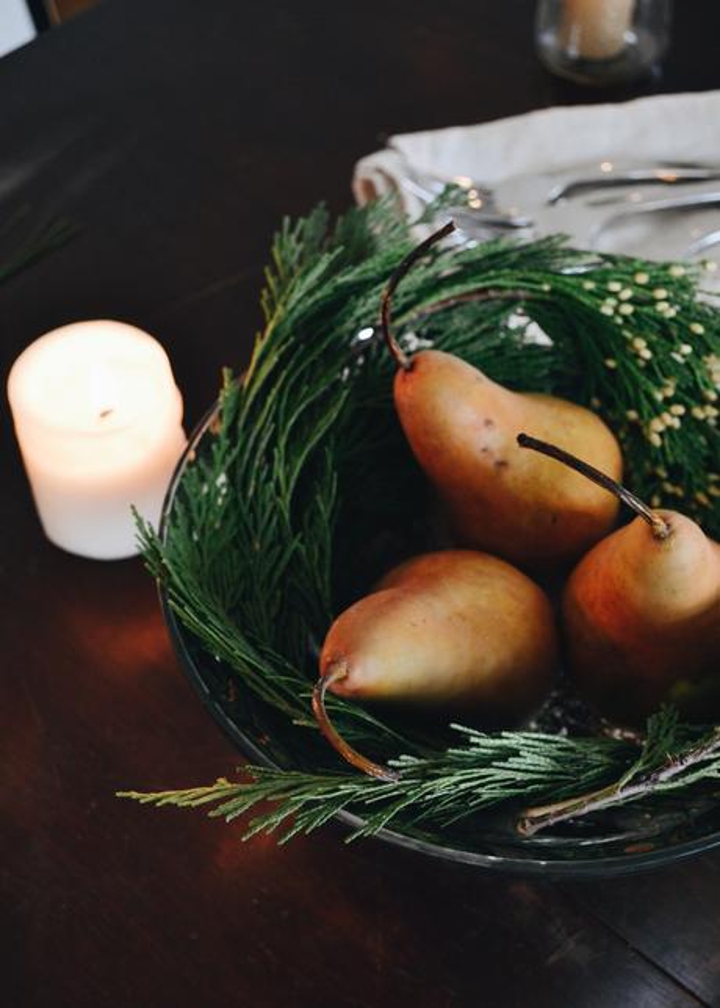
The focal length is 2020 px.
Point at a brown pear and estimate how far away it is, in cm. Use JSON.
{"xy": [495, 460], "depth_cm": 67.1}
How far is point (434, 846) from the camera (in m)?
0.593
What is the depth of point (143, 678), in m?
0.754
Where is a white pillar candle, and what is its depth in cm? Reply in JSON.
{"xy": [96, 434], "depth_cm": 75.1}
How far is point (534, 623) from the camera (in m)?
0.653
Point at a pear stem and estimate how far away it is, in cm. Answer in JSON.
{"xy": [598, 479], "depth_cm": 60.7}
